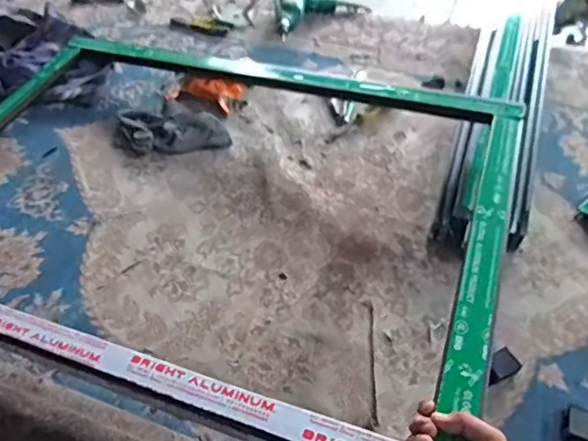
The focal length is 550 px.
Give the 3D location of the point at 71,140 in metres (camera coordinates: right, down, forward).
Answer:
(-0.440, -0.159, 1.048)

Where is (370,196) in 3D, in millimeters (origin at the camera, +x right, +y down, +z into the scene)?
(133, -43, 994)

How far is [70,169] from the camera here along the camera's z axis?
990 mm

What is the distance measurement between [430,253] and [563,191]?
0.322 metres

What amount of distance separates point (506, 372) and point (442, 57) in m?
0.811

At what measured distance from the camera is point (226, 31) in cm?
133.2

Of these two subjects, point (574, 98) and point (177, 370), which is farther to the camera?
point (574, 98)

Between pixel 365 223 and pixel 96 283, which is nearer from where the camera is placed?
pixel 96 283

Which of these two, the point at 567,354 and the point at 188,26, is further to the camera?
the point at 188,26

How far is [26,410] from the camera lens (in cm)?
65.8

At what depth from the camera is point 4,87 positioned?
1.116 meters

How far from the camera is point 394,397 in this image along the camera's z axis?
735 mm

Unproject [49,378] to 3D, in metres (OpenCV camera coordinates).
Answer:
(-0.324, 0.208, 0.694)

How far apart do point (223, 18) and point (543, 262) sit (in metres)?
0.948

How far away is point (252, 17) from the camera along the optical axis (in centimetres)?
141.5

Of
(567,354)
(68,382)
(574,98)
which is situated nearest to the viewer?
(68,382)

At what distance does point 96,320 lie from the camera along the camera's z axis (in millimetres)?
776

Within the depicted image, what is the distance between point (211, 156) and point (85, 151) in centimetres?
24.7

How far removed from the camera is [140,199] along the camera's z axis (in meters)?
0.947

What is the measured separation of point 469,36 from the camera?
138.2cm

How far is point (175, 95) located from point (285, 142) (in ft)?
0.892

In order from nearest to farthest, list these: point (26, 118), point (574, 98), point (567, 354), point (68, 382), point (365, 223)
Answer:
1. point (68, 382)
2. point (567, 354)
3. point (365, 223)
4. point (26, 118)
5. point (574, 98)

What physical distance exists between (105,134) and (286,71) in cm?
38.3
